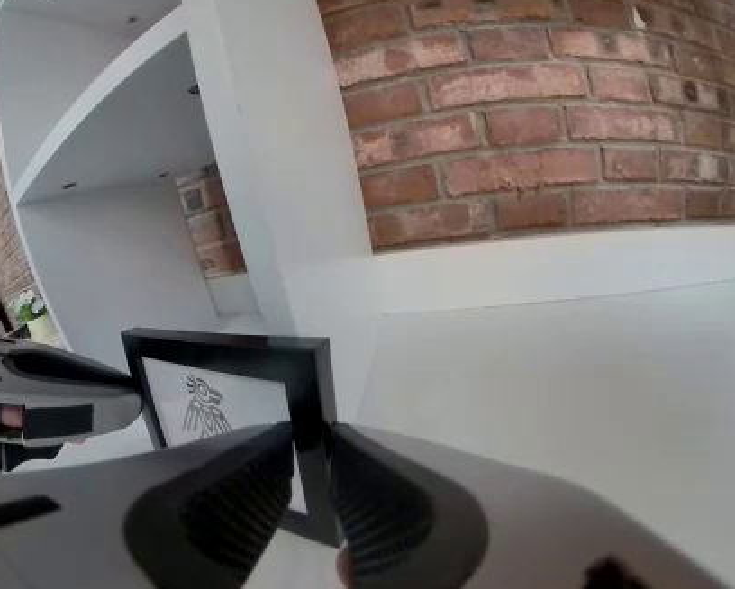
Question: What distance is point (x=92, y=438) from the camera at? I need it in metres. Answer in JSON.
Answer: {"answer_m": 0.172}

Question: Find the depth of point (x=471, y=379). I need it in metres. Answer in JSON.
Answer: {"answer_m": 0.228}

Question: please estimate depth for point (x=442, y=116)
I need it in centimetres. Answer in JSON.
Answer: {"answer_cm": 33.4}

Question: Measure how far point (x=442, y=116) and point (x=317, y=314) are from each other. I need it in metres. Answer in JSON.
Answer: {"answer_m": 0.343}

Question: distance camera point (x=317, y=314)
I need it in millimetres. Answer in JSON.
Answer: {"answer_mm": 139}

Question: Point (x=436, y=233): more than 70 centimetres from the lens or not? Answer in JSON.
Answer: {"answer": false}

